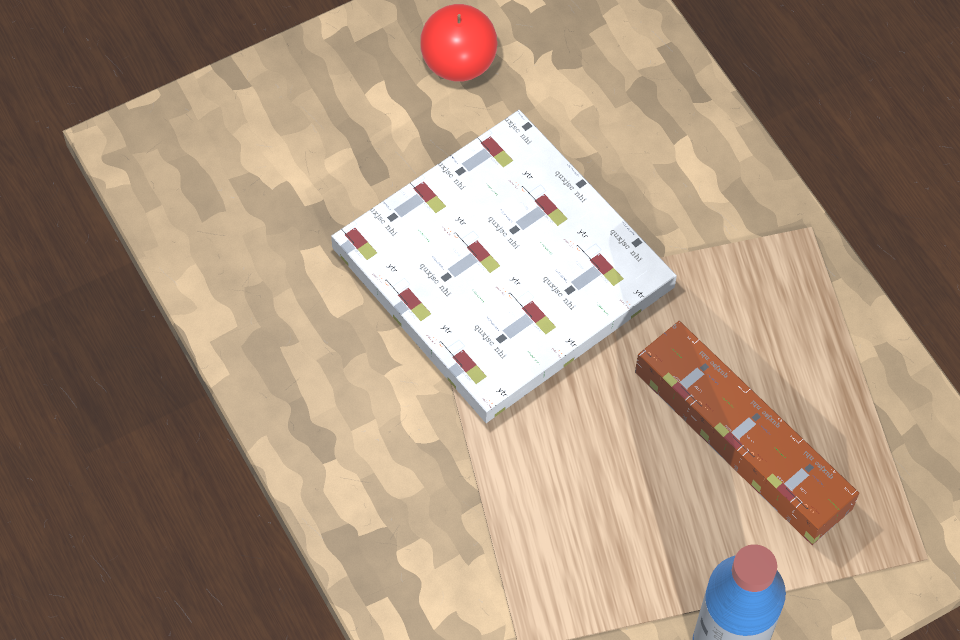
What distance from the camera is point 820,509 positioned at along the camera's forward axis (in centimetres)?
172.2

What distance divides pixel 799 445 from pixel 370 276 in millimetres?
366

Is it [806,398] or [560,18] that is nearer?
[806,398]

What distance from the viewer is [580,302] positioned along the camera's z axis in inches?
71.42

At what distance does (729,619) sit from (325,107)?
0.596 m

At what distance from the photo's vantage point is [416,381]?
5.928 ft

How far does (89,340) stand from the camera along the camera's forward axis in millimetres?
2576

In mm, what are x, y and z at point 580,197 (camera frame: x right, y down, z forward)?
(82, -100, 1859)

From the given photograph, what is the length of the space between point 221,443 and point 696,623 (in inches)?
37.48

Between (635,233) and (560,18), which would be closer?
(635,233)

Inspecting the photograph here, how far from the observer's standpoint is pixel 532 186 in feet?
6.112

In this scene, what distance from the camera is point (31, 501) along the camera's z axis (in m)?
2.484

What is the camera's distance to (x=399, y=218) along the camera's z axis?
6.061ft

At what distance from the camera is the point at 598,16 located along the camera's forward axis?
6.467 feet

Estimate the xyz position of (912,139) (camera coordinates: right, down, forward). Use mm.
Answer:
(517, -216, 2715)

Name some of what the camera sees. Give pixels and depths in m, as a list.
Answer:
- box (746, 432): 1.750 m

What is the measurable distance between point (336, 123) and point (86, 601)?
75.7 centimetres
